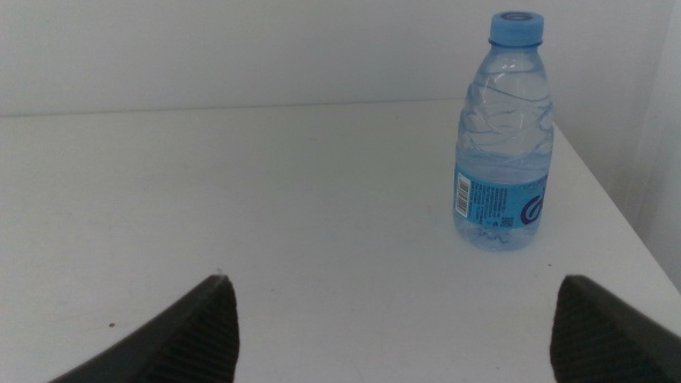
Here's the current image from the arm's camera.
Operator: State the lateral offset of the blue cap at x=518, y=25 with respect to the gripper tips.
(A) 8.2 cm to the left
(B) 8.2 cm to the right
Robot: B
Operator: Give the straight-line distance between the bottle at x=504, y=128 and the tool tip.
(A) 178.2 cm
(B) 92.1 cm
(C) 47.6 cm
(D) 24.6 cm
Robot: D
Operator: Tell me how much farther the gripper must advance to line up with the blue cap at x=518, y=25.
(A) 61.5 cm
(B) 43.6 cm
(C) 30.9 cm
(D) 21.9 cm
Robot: D
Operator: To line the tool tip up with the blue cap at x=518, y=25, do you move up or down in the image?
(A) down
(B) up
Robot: B
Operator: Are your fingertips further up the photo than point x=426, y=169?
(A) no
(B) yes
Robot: A
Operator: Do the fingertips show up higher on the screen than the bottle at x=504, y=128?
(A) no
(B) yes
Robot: A
